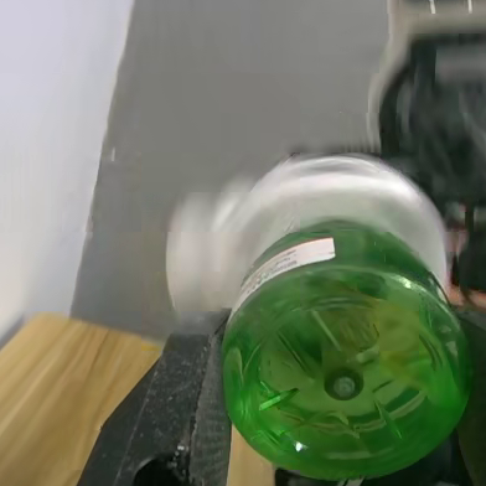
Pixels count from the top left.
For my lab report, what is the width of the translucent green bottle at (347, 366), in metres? Roughly 0.039 metres
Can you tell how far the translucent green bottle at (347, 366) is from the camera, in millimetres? Roughly 83 millimetres
